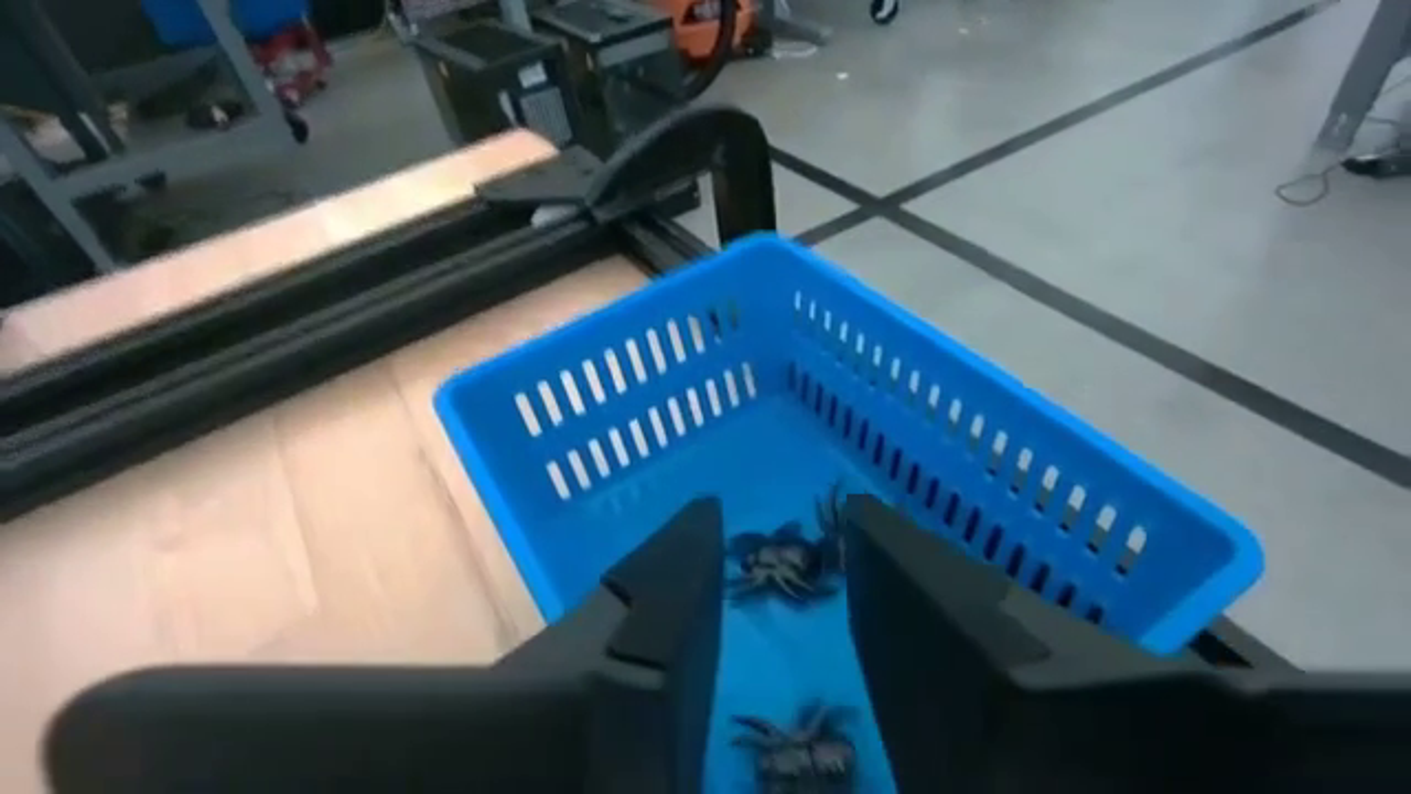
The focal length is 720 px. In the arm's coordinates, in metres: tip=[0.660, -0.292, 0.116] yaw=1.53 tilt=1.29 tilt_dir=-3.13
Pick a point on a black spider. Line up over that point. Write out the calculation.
Black spider: at (805, 757)
Spot straight below the gripper: (818, 774)
Offset right in the picture ~ -0.003 m
Offset up in the picture ~ 0.005 m
Picture right, in the arm's axes = (cos(yaw), sin(yaw)) = (cos(1.53), sin(1.53)) = (0.041, 0.999)
Picture up, in the arm's axes = (-sin(yaw), cos(yaw)) = (-0.999, 0.041)
Move = offset right * picture right + offset up * picture up = -0.003 * (0.041, 0.999) + 0.005 * (-0.999, 0.041) = (-0.005, -0.003) m
Goal = tip + move = (0.660, -0.292) + (-0.005, -0.003) = (0.655, -0.295) m
Distance to move = sqrt((-0.005)**2 + (-0.003)**2) = 0.006 m
Lined up to begin with (within 0.02 m)? 0.006 < 0.02, so yes
